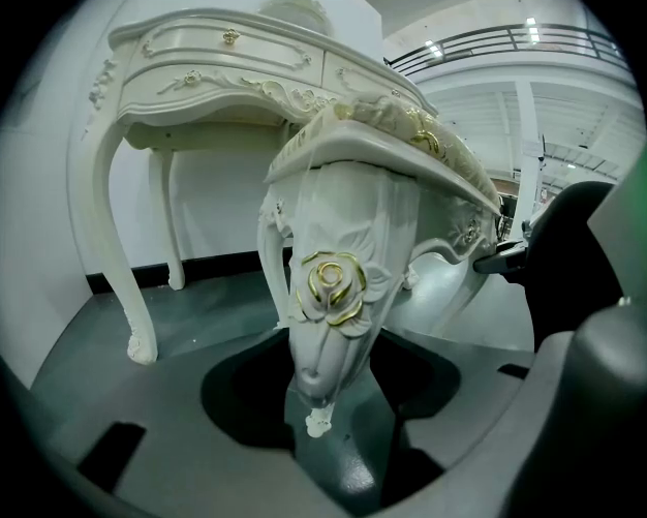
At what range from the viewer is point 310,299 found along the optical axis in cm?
6.4

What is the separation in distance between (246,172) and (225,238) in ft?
0.94

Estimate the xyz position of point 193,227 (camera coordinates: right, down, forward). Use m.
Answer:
(-0.517, -0.118, 0.511)

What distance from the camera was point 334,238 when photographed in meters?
0.06

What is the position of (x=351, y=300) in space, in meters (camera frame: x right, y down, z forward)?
(0.011, 0.017, 0.061)

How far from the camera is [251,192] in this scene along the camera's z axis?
0.57 metres

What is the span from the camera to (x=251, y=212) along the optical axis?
61.0 centimetres

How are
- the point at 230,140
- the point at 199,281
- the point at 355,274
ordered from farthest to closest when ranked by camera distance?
the point at 199,281 → the point at 230,140 → the point at 355,274

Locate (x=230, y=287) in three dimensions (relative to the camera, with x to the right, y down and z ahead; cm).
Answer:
(-36.3, 11.5, 55.7)

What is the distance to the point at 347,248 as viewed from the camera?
6.3cm

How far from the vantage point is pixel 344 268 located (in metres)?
0.06

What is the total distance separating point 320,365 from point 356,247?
0.06 metres

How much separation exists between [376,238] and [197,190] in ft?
2.24

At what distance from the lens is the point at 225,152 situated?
44.9 centimetres

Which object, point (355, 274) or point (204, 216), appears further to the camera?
point (204, 216)

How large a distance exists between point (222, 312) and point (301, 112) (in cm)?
57.4

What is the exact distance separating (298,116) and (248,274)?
2.012 feet

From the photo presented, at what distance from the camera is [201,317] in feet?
1.34

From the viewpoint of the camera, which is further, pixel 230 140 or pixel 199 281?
pixel 199 281

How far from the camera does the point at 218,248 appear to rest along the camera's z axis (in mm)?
600

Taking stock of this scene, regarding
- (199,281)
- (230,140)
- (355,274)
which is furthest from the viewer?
(199,281)
